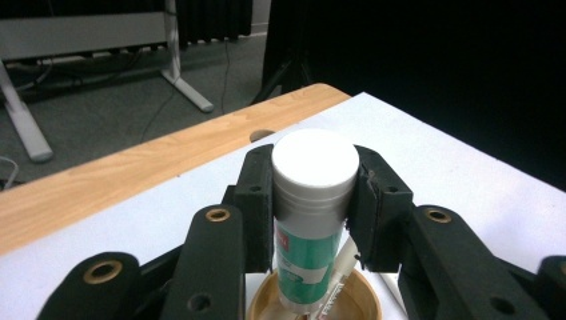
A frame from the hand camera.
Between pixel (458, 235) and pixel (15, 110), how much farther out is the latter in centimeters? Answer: about 118.5 cm
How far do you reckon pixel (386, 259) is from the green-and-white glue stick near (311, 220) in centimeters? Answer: about 2.5 cm
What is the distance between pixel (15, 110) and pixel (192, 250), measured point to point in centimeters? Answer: about 166.6 cm
